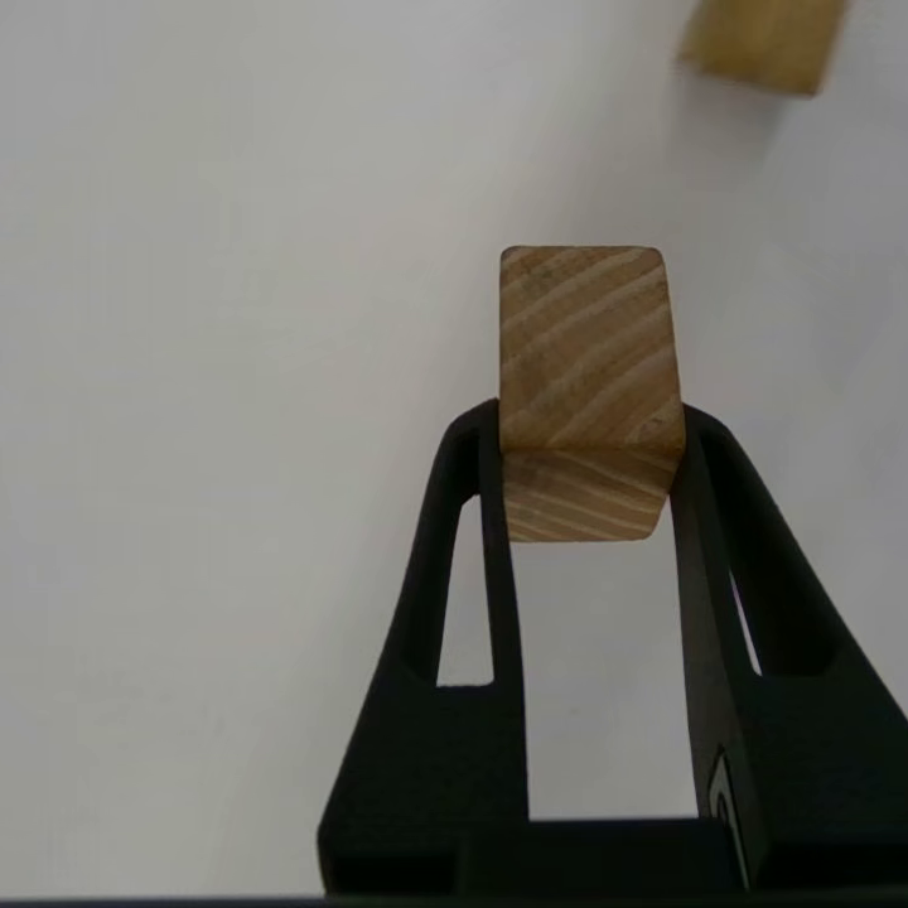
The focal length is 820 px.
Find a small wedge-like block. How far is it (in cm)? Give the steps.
Location: (587, 392)
Endpoints: (500, 394), (680, 394)
Span in the image = 680 - 500 = 180 px
Physical span: about 2.6 cm
Distance = focal length * physical span / span in the image = 820 * 2.6 / 180 = 11.8 cm
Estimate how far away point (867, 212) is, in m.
0.252
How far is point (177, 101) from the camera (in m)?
0.246
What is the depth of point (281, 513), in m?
0.303
